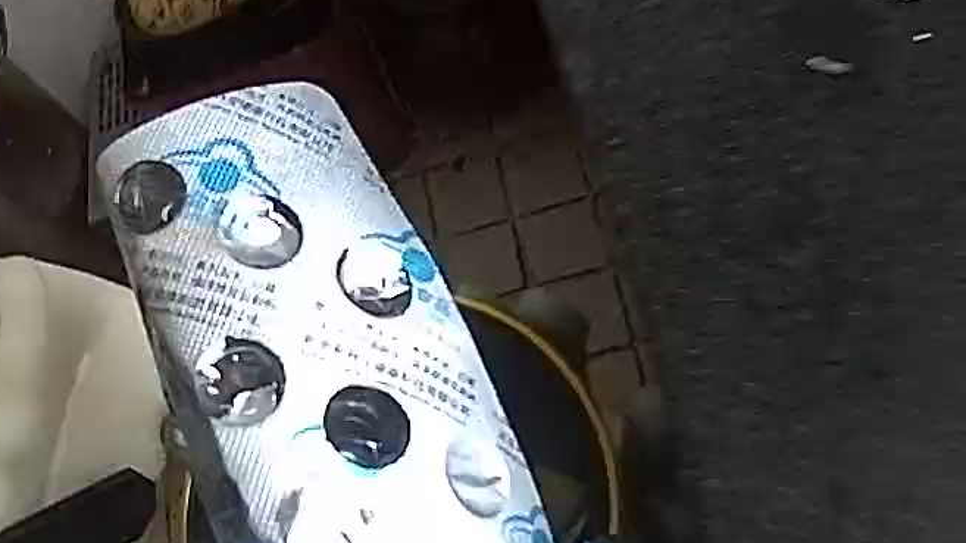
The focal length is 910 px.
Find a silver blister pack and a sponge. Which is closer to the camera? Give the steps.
Silver blister pack: pixel (358, 442), depth ≈ 11.3 cm
Sponge: pixel (43, 383), depth ≈ 17.1 cm
Depths: 11.3 < 17.1
Closer: silver blister pack
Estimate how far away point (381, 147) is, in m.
1.094
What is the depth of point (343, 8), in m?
0.954
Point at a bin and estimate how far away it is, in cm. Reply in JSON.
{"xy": [549, 395], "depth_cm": 47.1}
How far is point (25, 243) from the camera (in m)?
1.045
